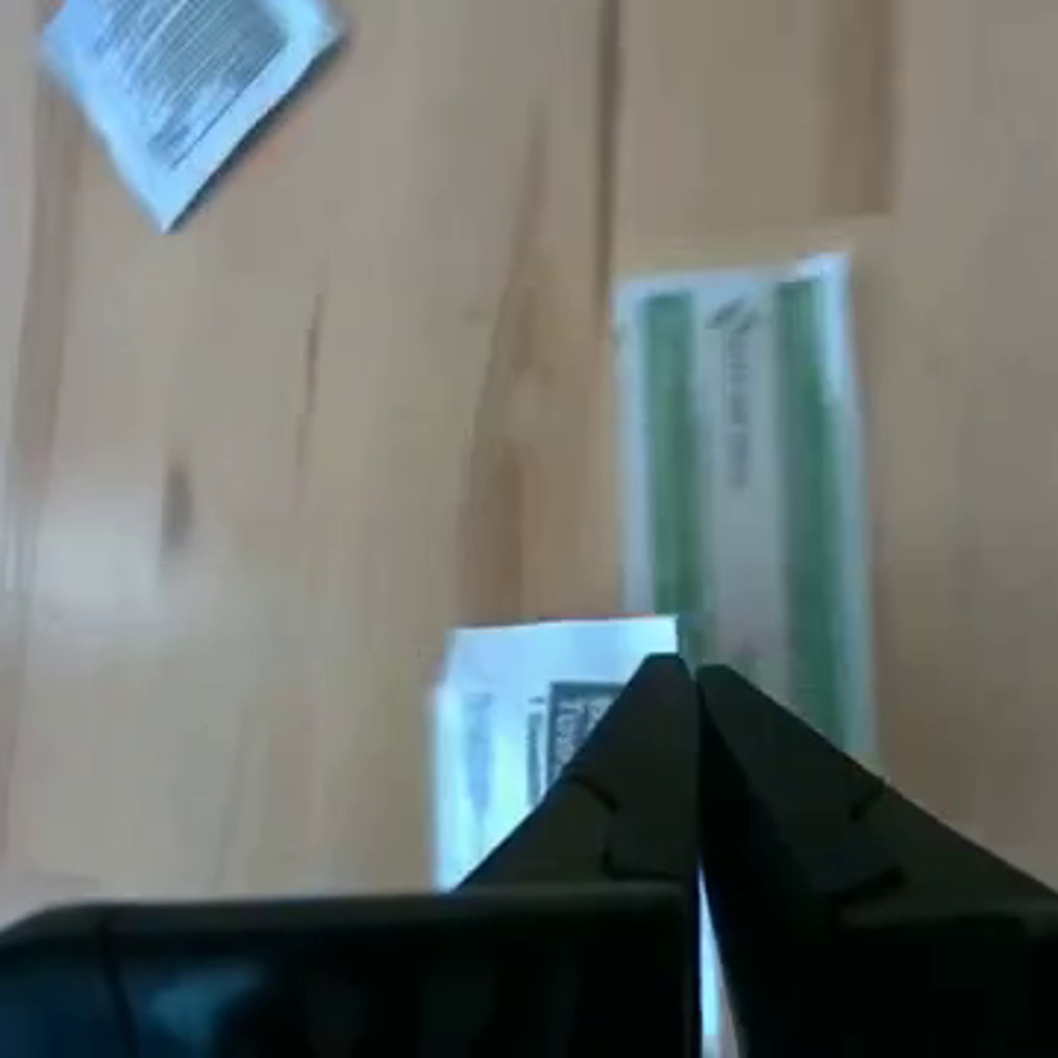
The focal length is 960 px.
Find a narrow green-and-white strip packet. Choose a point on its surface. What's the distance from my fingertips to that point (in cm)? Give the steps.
Where the fingertips would meet: pixel (704, 704), depth ≈ 11.0 cm
Narrow green-and-white strip packet: pixel (742, 421), depth ≈ 14.0 cm
Ahead = object depth − fingertip depth = 14.0 − 11.0 = 3.0 cm
Right of the fingertips ≈ 0.8 cm
Down from the fingertips ≈ -3.6 cm
Straight-line distance = √(ahead² + right² + down²) = √(3.0² + 0.8² + (-3.6)²) = 4.8 cm
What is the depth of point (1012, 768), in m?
0.12
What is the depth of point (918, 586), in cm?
12.8
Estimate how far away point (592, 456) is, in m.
0.15
